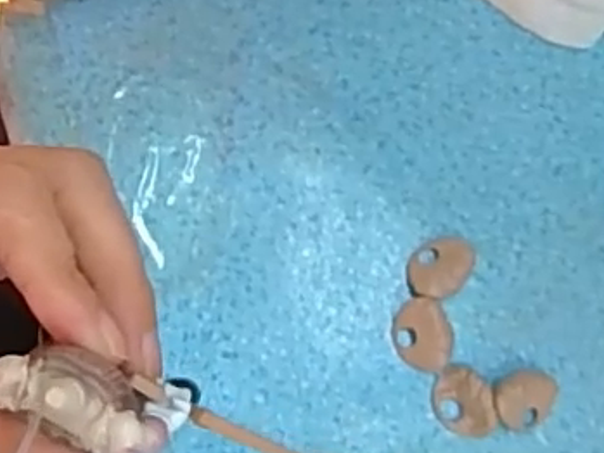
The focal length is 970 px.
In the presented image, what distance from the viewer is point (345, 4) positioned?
370 mm

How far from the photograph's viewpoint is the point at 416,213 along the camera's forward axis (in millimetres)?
351

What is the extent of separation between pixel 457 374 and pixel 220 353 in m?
0.082

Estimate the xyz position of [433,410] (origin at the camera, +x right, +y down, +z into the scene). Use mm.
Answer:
(45, 63, 339)

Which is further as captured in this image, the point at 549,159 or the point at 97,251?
the point at 549,159

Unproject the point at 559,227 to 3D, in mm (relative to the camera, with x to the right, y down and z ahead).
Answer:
(92, 0, 356)

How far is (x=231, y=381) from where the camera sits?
0.336 metres

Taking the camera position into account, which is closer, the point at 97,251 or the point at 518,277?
the point at 97,251

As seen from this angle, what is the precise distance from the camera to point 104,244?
197mm

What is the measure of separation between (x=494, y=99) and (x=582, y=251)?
0.210 ft

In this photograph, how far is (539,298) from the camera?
349mm

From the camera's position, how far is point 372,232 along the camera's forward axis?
1.141 feet

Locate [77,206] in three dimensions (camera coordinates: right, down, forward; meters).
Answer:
(-0.046, -0.004, 0.198)

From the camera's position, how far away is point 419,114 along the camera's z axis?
0.362 meters

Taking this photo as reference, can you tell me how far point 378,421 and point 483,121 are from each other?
116 millimetres

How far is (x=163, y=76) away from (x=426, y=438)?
15.9 centimetres

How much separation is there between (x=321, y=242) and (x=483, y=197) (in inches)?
2.44

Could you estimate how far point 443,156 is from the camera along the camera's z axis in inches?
14.15

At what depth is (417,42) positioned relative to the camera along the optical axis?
36.8 centimetres

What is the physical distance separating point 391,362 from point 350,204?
5.7 cm
